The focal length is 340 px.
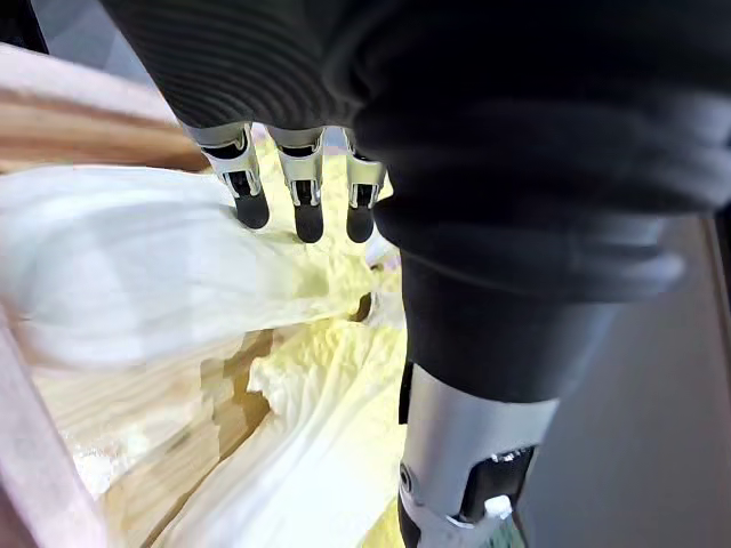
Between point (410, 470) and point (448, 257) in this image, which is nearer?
point (448, 257)

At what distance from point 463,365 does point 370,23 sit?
0.060 metres

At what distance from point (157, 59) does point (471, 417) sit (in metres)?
0.104

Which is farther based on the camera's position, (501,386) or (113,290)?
(113,290)

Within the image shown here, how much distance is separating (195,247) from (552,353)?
0.477 feet

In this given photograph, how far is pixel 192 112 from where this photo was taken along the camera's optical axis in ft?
0.319

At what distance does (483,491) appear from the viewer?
0.077 m

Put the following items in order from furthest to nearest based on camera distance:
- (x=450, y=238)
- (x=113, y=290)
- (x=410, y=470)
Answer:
(x=113, y=290) → (x=410, y=470) → (x=450, y=238)

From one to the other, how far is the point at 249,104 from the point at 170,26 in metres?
0.025

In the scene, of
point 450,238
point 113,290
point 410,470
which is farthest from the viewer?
point 113,290

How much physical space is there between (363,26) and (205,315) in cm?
13.4

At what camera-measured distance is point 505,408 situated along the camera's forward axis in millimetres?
68

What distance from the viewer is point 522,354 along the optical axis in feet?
0.206

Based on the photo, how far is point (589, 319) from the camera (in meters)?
0.063

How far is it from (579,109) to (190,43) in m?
0.075

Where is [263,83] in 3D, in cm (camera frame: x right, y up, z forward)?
(-2.6, 4.7, 8.2)

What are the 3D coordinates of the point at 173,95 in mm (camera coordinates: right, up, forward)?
(-52, 49, 89)

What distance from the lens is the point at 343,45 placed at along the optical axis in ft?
0.196

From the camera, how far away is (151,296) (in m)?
0.140

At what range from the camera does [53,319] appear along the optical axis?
0.386 ft

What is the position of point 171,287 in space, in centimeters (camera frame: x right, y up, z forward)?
(-8.5, -0.1, 14.5)

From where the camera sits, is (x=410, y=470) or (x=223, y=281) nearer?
(x=410, y=470)

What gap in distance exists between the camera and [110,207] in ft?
0.450
